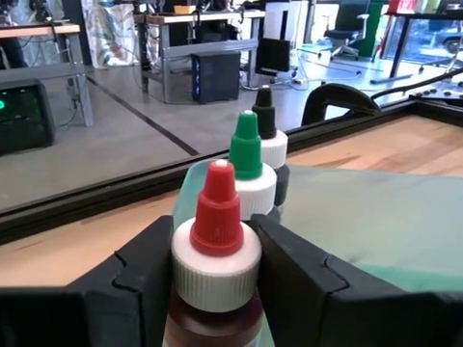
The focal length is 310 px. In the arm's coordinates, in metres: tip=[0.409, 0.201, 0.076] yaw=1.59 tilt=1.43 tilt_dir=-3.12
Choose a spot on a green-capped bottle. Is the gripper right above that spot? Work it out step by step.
Green-capped bottle: pixel (247, 160)
Going straight down, the gripper lands: below the picture
Offset right in the picture ≈ 0.013 m
Offset up in the picture ≈ 0.022 m
Picture right, in the arm's axes = (cos(yaw), sin(yaw)) = (cos(1.59), sin(1.59)) = (-0.019, 1.000)
Picture up, in the arm's axes = (-sin(yaw), cos(yaw)) = (-1.000, -0.019)
Move = offset right × picture right + offset up × picture up = 0.013 × (-0.019, 1.000) + 0.022 × (-1.000, -0.019) = (-0.022, 0.013) m
Target = tip + move = (0.409, 0.201) + (-0.022, 0.013) = (0.387, 0.214) m
Distance to move = √((-0.022)² + 0.013²) = 0.026 m
Lined up (within 0.02 m)? 0.026 ≥ 0.02, so no
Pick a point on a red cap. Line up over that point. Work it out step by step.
Red cap: pixel (215, 207)
Going straight down, the gripper lands: below the picture
Offset right in the picture ≈ -0.002 m
Offset up in the picture ≈ -0.022 m (measured parallel to the ground, though from here the point appears above the landing spot)
Picture right, in the arm's axes = (cos(yaw), sin(yaw)) = (cos(1.59), sin(1.59)) = (-0.019, 1.000)
Picture up, in the arm's axes = (-sin(yaw), cos(yaw)) = (-1.000, -0.019)
Move = offset right × picture right + offset up × picture up = -0.002 × (-0.019, 1.000) + (-0.022) × (-1.000, -0.019) = (0.022, -0.002) m
Target = tip + move = (0.409, 0.201) + (0.022, -0.002) = (0.431, 0.199) m
Distance to move = √(0.022² + (-0.002)²) = 0.022 m
Lined up before the move (within 0.02 m)? 0.022 ≥ 0.02, so no
